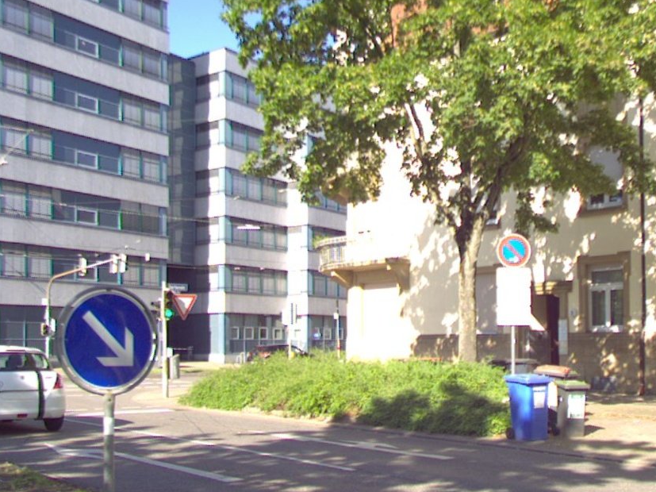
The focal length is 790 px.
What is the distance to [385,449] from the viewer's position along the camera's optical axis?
12011 millimetres

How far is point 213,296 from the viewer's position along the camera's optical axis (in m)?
63.4

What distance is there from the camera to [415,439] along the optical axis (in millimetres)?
13718

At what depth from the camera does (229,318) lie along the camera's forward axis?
6349 cm

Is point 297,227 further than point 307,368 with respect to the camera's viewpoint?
Yes

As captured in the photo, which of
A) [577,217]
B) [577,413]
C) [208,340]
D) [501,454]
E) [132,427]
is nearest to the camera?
[501,454]

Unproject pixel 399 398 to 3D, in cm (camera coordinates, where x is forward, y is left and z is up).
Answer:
(1522, -141, -290)

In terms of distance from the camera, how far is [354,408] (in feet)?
51.7

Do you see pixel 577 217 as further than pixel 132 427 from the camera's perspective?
Yes

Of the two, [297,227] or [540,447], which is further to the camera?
[297,227]

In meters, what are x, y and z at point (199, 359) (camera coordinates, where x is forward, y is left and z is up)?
(63.80, 10.21, -8.87)

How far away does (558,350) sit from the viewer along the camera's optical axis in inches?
886

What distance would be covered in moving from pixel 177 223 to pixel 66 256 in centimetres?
1202

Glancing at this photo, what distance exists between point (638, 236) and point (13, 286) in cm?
4032

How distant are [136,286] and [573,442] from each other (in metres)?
48.5

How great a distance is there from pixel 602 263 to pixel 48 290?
3961 cm

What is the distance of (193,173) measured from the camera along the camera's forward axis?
65.8 m

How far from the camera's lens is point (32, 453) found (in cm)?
1127

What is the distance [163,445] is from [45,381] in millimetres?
2813

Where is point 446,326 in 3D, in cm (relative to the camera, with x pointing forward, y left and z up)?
(2618, -400, -263)

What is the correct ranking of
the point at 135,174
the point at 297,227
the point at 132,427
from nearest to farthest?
the point at 132,427
the point at 135,174
the point at 297,227

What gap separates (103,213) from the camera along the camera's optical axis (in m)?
56.2

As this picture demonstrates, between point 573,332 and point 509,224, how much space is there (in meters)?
3.92
